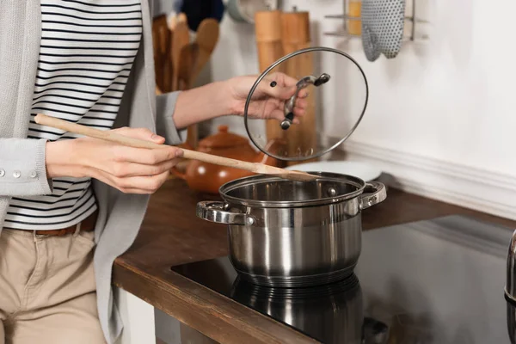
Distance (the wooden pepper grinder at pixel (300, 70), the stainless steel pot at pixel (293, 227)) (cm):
34
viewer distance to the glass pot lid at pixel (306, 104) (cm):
197
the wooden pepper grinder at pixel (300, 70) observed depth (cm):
188
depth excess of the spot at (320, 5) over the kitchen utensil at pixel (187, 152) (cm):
71
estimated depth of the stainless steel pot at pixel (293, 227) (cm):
164
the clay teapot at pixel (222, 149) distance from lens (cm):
226
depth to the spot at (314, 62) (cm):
187
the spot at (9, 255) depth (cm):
186
